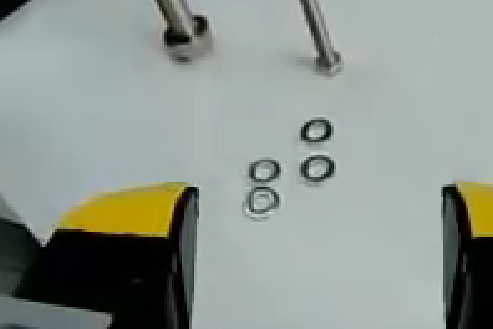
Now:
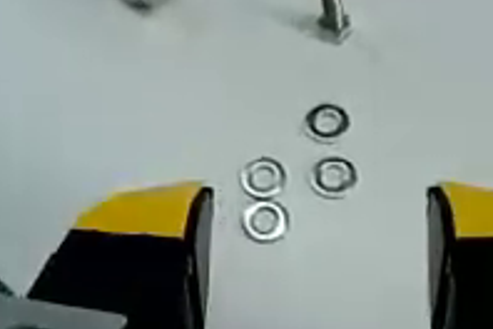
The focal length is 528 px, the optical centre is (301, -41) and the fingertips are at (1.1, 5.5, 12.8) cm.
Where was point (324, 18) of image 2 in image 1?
[319, 56]
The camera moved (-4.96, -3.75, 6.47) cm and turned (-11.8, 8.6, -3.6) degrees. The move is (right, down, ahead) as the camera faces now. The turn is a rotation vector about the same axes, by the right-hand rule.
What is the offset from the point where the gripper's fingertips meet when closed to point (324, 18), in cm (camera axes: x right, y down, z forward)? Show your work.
Same point in image 1: (319, 56)
Lens distortion: small
Without the rotation = (319, 56) rotated by (11.8, -8.6, 3.6) degrees = (237, -55)
Shift in x = 237 - 324 = -87 px
Pixels from centre = 237 - 301 = -64 px
Depth = (focal length * move right - pixels from centre * move ahead) / shift = (528 * (-4.96) - (-64) * 6.47) / (-87) = (-2618.88 - (-414.08)) / (-87) = -2204.8 / (-87) = 25.3 cm
Right of the camera = (x - centre x) * depth / focal length = (324 - 301) * 25.3 / 528 = 1.1 cm
Down from the camera = (y - centre y) * depth / focal length = (18 - (-41)) * 25.3 / 528 = 2.8 cm
Offset = (right, down, depth) - fingertips = (1.1, 2.8, 25.3) - (1.1, 5.5, 12.8) = (0.0, -2.7, 12.5) cm
Between the fingers? no
